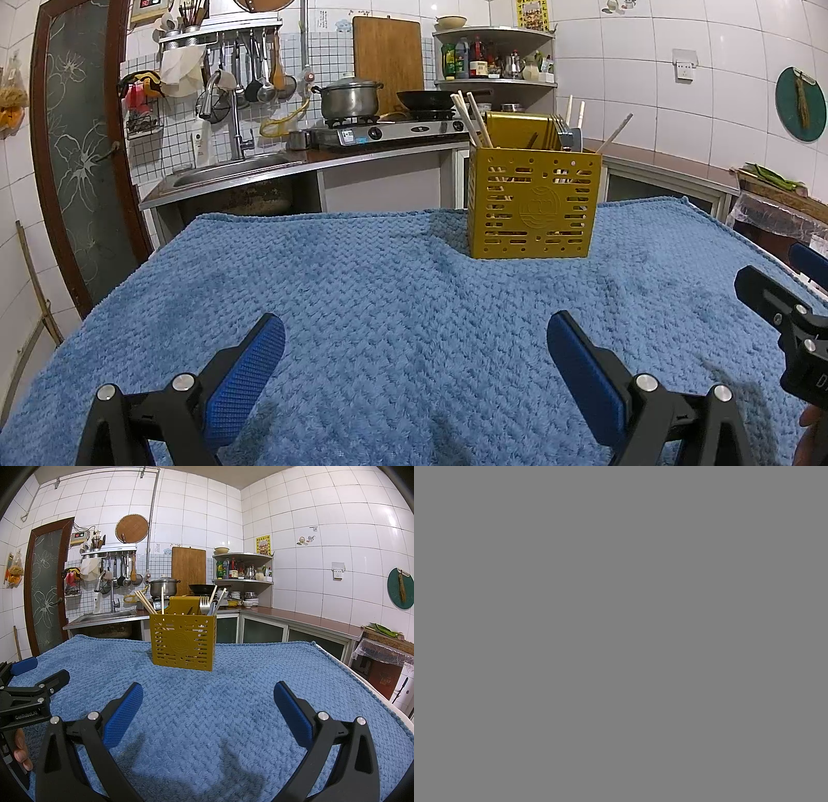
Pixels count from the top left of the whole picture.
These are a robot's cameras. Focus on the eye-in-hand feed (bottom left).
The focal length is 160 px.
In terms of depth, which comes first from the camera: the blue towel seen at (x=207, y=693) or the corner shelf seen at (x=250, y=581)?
the blue towel
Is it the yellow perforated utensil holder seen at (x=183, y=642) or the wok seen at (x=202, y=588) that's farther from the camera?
the wok
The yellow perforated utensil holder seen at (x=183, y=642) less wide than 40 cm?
yes
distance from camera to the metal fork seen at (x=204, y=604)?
~39.1 cm
